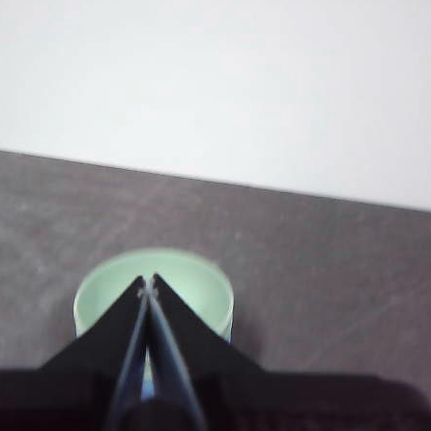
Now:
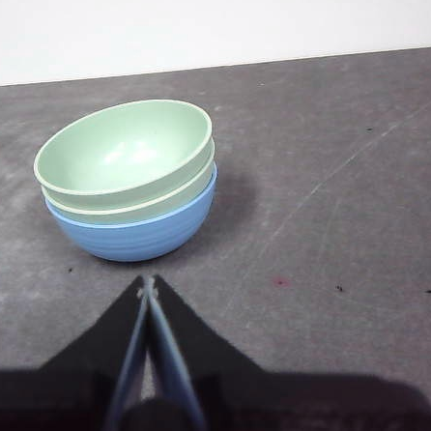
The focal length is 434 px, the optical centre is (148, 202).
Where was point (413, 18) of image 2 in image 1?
[429, 185]
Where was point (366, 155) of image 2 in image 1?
[365, 329]
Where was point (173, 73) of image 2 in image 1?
[202, 182]
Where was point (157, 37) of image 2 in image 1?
[194, 148]
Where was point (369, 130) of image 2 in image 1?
[372, 300]
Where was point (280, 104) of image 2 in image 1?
[295, 247]
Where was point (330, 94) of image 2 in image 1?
[342, 246]
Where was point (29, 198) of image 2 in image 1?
[56, 301]
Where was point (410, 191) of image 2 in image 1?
hidden
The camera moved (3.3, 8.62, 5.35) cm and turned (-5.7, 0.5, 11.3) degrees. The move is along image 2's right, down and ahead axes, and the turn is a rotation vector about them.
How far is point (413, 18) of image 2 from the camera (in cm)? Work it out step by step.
Same point in image 1: (429, 185)
Lens distortion: small
Corrected for the turn = (429, 185) rotated by (5.7, -0.5, -11.3) degrees = (415, 87)
Disparity in y = 87 - 18 = 69 px
Pixels from centre = 87 - 202 = -115 px
Depth = (focal length × move down - pixels from centre × move ahead) / disparity = (434 × 8.62 - (-115) × 5.35) / 69 = (3741.08 - (-615.25)) / 69 = 4356.33 / 69 = 63.1 cm
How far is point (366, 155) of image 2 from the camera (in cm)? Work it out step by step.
Same point in image 1: (365, 329)
Lens distortion: small
Corrected for the turn = (365, 329) rotated by (5.7, -0.5, -11.3) degrees = (372, 240)
Disparity in y = 240 - 155 = 85 px
Pixels from centre = 240 - 202 = 38 px
Depth = (focal length × move down - pixels from centre × move ahead) / disparity = (434 × 8.62 - 38 × 5.35) / 85 = (3741.08 - 203.3) / 85 = 3537.78 / 85 = 41.6 cm
